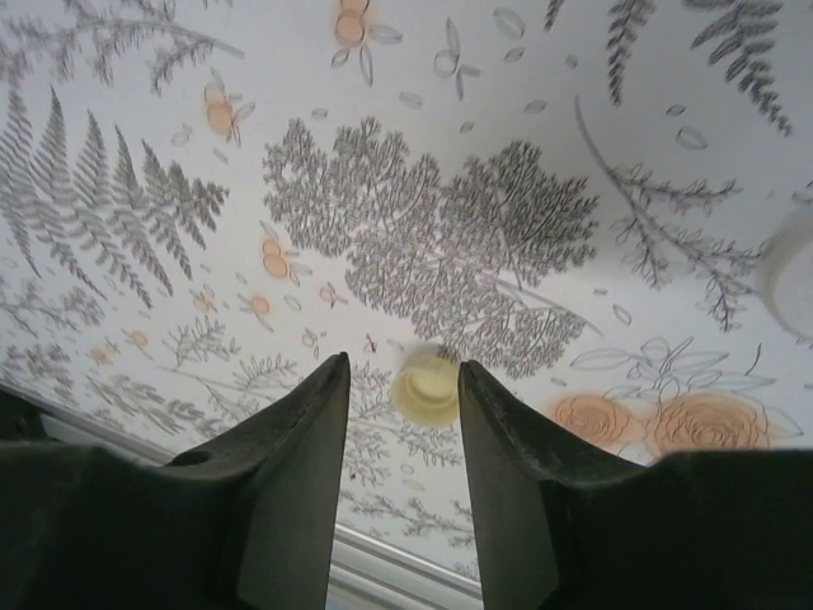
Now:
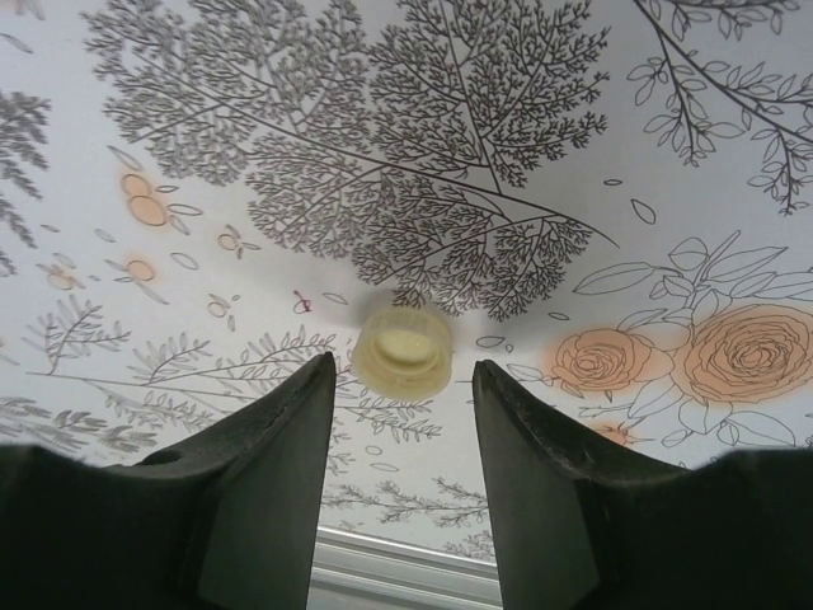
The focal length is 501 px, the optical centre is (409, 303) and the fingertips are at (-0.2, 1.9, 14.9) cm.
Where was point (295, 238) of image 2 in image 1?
[373, 298]
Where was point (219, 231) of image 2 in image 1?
[321, 287]
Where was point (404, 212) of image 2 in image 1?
[453, 292]
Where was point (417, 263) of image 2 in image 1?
[457, 328]
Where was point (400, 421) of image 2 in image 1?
[431, 447]
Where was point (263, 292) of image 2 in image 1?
[344, 333]
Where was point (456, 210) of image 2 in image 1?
[489, 295]
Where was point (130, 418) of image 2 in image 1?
[223, 414]
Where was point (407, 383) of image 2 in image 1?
[434, 414]
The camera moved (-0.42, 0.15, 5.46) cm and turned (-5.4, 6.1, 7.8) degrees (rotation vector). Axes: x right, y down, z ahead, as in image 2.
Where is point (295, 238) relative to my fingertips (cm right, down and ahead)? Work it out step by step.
Same point in image 1: (373, 298)
Lens distortion: small
With the camera's turn undone = (373, 298) rotated by (5.4, -6.1, -7.8) degrees = (315, 259)
Disparity in y = 259 − 238 = 21 px
Pixels from centre = 259 − 303 = -44 px
Depth = (focal length × move down − pixels from centre × move ahead) / disparity = (501 × 0.15 − (-44) × 5.46) / 21 = (75.15 − (-240.24)) / 21 = 315.39 / 21 = 15.0 cm
Right of the camera = (x − centre x) × depth / focal length = (295 − 409) × 15.0 / 501 = -3.4 cm
Down from the camera = (y − centre y) × depth / focal length = (238 − 303) × 15.0 / 501 = -1.9 cm
Offset = (right, down, depth) − fingertips = (-3.4, -1.9, 15.0) − (-0.2, 1.9, 14.9) = (-3.2, -3.8, 0.1) cm
Between the fingers? no
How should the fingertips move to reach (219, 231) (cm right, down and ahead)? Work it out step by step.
Same point in image 1: (321, 287)
Lens distortion: small
With the camera's turn undone = (321, 287) rotated by (5.4, -6.1, -7.8) degrees = (259, 255)
Disparity in x = 259 − 219 = 40 px
Pixels from centre = 259 − 409 = -150 px
Depth = (focal length × move right − pixels from centre × move ahead) / disparity = (501 × (-0.42) − (-150) × 5.46) / 40 = (-210.42 − (-819)) / 40 = 608.58 / 40 = 15.2 cm
Right of the camera = (x − centre x) × depth / focal length = (219 − 409) × 15.2 / 501 = -5.8 cm
Down from the camera = (y − centre y) × depth / focal length = (231 − 303) × 15.2 / 501 = -2.2 cm
Offset = (right, down, depth) − fingertips = (-5.8, -2.2, 15.2) − (-0.2, 1.9, 14.9) = (-5.6, -4.1, 0.3) cm
Between the fingers? no
